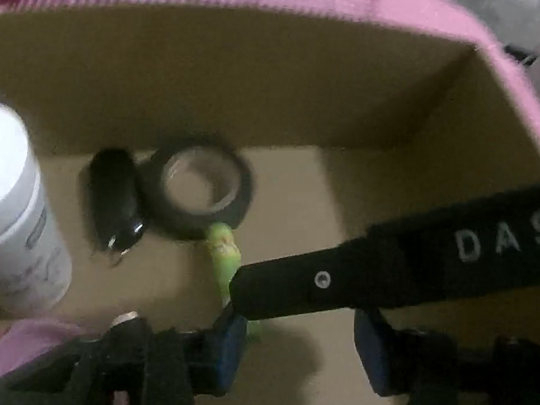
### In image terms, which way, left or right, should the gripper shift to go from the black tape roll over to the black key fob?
left

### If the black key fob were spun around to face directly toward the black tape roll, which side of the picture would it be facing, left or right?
right

